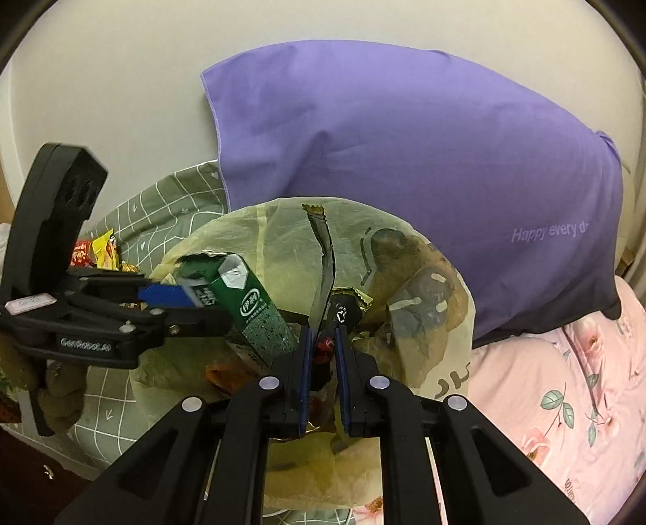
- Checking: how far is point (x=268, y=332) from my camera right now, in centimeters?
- 15.4 centimeters
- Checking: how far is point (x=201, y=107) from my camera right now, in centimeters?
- 31.3 centimeters
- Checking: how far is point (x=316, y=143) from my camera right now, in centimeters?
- 25.3 centimeters
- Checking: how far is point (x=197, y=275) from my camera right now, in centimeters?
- 14.4 centimeters
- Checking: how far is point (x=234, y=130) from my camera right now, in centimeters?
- 28.7 centimeters
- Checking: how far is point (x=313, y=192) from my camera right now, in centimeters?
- 27.8 centimeters
